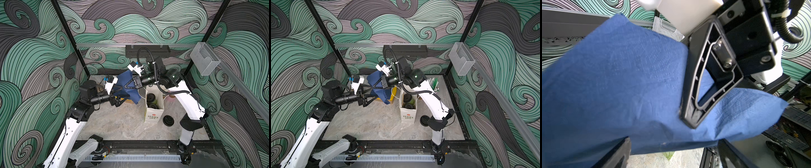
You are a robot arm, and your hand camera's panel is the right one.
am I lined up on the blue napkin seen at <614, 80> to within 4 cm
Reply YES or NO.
NO.
